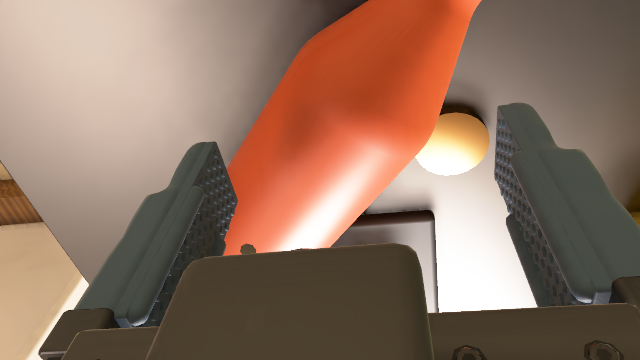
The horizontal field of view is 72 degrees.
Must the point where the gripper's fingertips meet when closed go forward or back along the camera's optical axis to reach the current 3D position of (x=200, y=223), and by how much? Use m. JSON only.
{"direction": "back", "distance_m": 0.019}

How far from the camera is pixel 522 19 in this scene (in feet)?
0.676

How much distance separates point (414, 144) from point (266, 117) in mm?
66

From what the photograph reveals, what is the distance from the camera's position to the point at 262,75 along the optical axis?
0.236 m

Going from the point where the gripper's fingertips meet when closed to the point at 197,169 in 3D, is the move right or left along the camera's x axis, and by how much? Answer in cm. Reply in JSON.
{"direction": "left", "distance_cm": 5.2}

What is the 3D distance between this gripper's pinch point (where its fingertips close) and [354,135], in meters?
0.017

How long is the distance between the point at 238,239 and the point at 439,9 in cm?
13.5

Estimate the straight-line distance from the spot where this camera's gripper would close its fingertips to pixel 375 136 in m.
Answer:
0.019

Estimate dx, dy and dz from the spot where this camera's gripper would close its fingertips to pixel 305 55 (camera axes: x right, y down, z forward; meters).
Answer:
(-0.018, -0.043, 0.023)

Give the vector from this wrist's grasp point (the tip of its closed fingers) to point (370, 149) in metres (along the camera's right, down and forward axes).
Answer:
(0.008, -0.004, 0.018)

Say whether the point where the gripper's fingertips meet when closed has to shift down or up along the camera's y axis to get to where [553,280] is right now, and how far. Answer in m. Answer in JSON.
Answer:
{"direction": "down", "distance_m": 0.031}

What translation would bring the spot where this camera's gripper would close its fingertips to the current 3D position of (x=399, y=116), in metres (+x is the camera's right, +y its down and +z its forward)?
(0.018, -0.016, 0.013)

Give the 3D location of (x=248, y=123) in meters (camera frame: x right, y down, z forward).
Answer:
(-0.041, -0.032, 0.254)

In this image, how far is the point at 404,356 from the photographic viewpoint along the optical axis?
0.140 feet

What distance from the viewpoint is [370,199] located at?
20.5 centimetres

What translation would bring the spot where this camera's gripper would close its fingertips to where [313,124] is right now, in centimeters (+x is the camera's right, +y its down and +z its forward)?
(-1.5, -1.4, 1.9)

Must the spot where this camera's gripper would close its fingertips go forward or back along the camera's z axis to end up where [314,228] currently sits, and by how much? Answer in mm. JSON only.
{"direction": "forward", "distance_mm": 48}

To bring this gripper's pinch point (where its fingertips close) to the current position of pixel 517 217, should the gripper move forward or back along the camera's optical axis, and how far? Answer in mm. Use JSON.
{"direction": "back", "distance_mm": 29}

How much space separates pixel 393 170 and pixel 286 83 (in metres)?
0.059

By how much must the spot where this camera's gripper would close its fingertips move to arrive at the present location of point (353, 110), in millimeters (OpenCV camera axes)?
(0, -18, 11)
